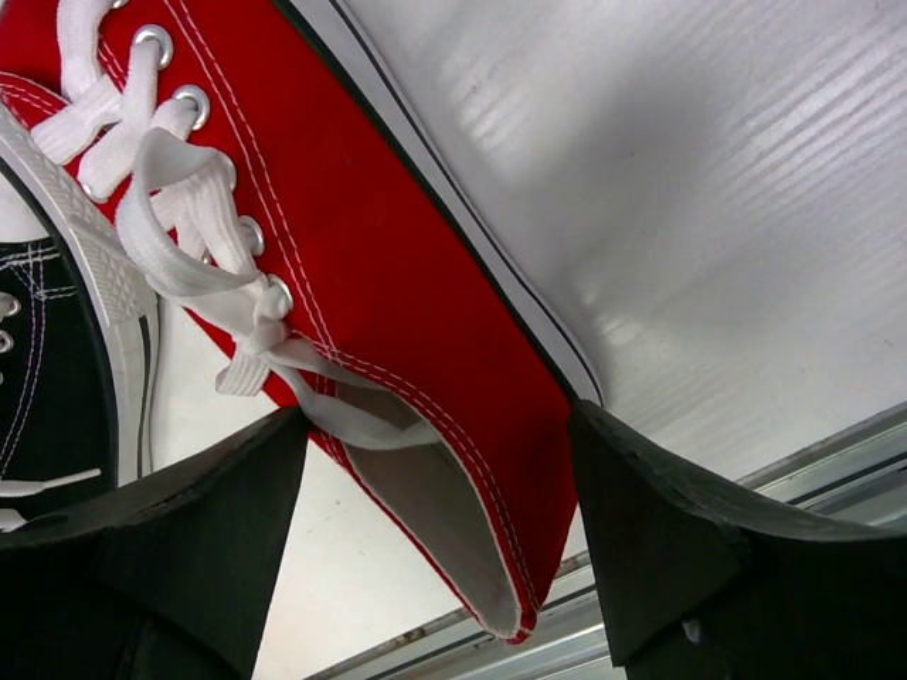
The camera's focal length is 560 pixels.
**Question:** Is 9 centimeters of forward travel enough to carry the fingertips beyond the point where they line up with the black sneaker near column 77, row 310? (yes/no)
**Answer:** yes

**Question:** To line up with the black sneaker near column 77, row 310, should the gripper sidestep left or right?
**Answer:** left

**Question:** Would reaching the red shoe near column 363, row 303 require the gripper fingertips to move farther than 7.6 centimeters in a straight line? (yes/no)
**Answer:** no

